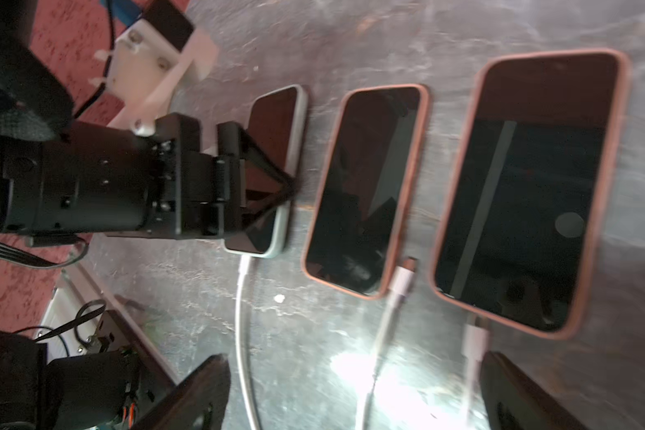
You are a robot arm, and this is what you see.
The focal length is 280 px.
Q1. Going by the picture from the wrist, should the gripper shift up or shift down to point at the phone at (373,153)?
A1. up

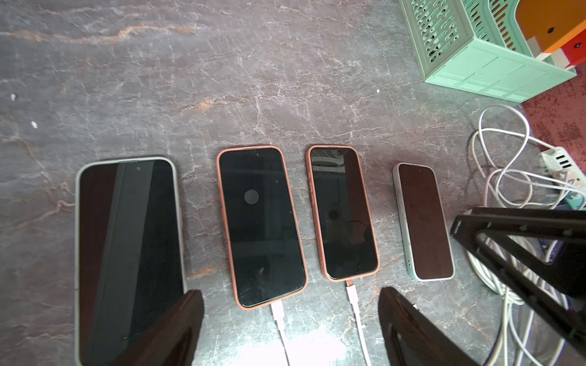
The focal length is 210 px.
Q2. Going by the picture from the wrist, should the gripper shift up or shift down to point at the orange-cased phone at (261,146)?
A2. up

